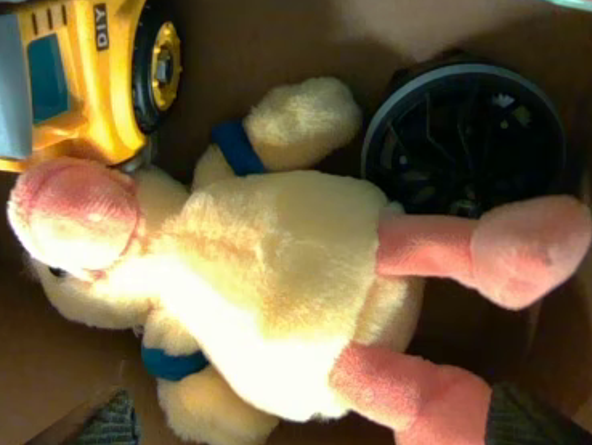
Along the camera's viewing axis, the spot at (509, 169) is 0.129 meters out.
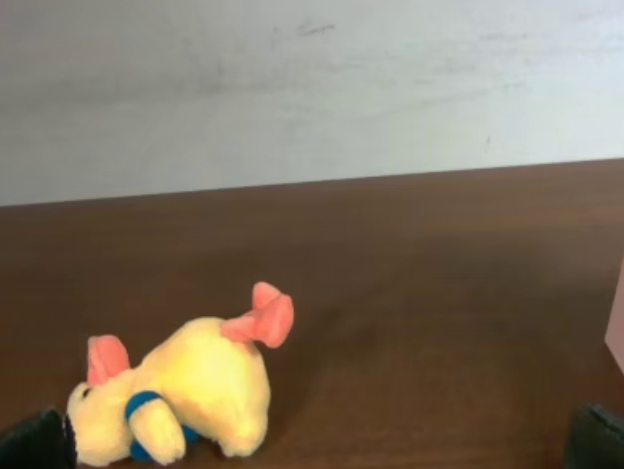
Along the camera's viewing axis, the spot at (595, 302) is 0.374 meters out.
